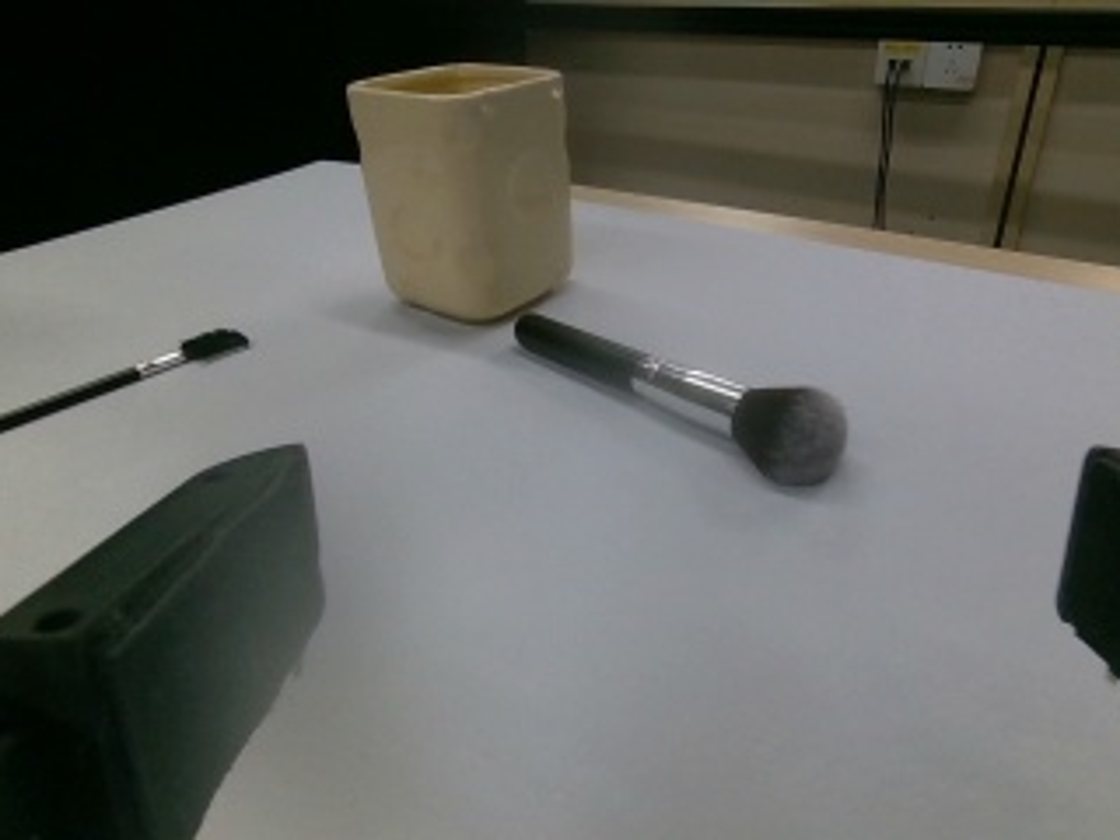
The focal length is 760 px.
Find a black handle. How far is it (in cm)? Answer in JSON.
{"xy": [561, 341], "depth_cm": 33.3}
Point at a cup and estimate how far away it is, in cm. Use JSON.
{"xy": [463, 124], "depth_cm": 32.3}
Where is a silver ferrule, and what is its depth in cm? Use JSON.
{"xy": [698, 393], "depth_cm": 28.6}
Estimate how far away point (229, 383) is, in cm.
33.8
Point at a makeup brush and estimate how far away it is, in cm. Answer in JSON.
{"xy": [782, 425], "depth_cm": 25.6}
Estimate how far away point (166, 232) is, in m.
0.527
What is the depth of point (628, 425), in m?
0.297
